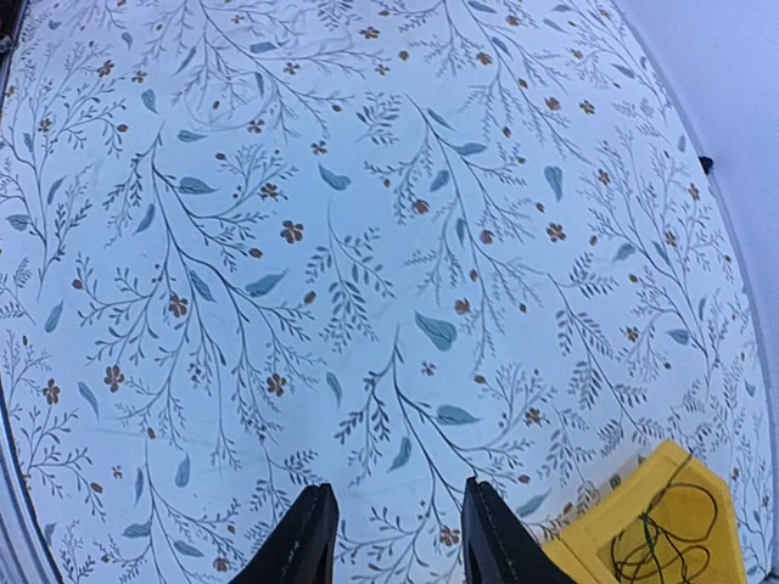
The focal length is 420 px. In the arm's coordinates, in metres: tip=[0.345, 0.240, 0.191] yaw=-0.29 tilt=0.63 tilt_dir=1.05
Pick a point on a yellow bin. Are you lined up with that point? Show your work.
Yellow bin: at (688, 523)
Going straight down, the gripper lands at: (352, 413)
Error right in the image ≈ 0.266 m
Error up in the image ≈ -0.119 m
Image right, in the arm's axes = (cos(yaw), sin(yaw)) = (cos(-0.29), sin(-0.29)) = (0.958, -0.286)
Image up, in the arm's axes = (-sin(yaw), cos(yaw)) = (0.286, 0.958)
Move = error right · image right + error up · image up = 0.266 · (0.958, -0.286) + (-0.119) · (0.286, 0.958) = (0.221, -0.190) m
Goal = tip + move = (0.345, 0.240) + (0.221, -0.190) = (0.566, 0.050) m
Distance to move = √(0.221² + (-0.190)²) = 0.291 m
Lined up (within 0.02 m)? 0.291 ≥ 0.02, so no
